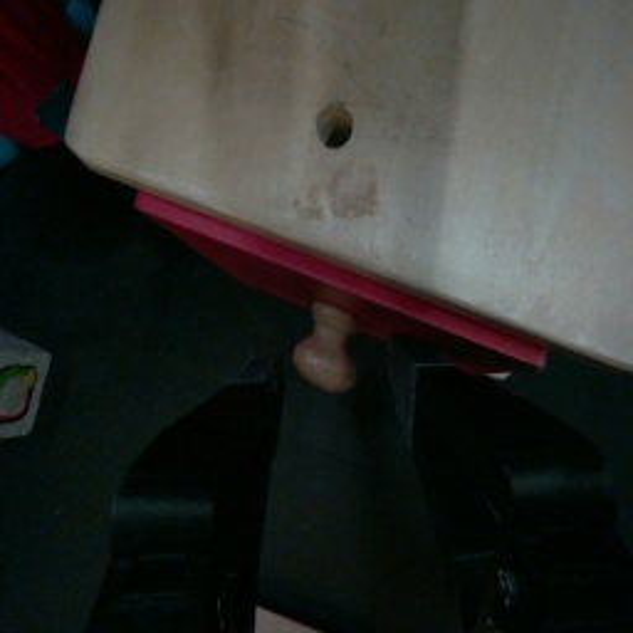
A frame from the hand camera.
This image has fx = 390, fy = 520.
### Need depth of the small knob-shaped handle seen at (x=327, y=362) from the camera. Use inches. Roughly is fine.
5 inches

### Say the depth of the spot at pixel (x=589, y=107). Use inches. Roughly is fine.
3 inches

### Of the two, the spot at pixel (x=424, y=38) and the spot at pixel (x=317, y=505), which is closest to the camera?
the spot at pixel (x=424, y=38)

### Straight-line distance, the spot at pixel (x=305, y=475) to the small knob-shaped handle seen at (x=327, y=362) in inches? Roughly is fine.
3 inches

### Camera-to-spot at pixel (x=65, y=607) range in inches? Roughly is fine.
9 inches

